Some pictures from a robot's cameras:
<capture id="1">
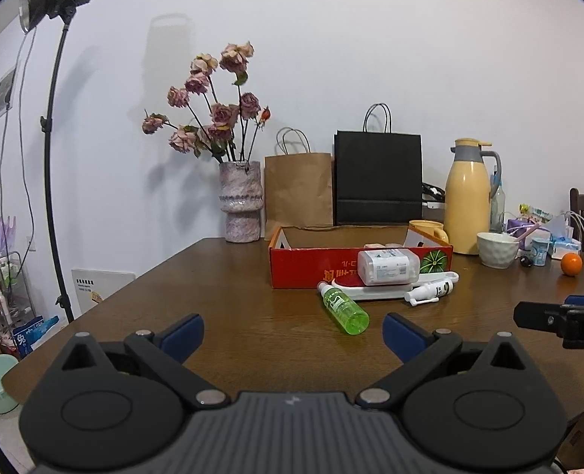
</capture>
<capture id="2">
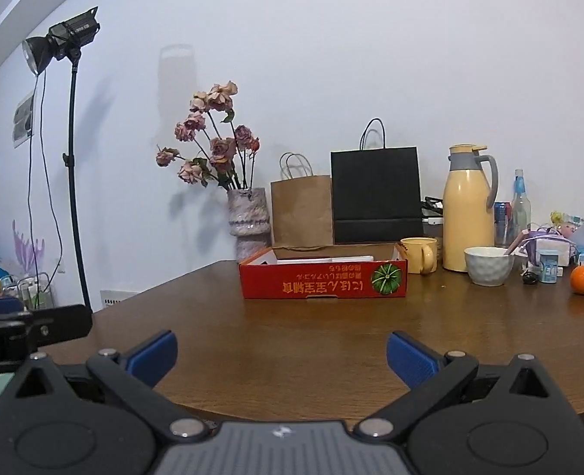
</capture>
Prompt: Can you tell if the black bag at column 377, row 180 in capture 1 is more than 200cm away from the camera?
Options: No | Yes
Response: No

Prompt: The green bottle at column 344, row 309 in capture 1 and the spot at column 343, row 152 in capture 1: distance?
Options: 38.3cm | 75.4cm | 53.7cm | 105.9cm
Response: 53.7cm

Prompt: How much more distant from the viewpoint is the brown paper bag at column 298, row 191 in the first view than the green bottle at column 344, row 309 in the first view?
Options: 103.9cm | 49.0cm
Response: 49.0cm

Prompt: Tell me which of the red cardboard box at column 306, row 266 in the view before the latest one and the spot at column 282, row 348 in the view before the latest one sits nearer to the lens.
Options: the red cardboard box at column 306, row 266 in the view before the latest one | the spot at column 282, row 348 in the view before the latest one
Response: the spot at column 282, row 348 in the view before the latest one

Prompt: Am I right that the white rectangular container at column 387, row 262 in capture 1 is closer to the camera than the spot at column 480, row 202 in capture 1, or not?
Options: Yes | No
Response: Yes

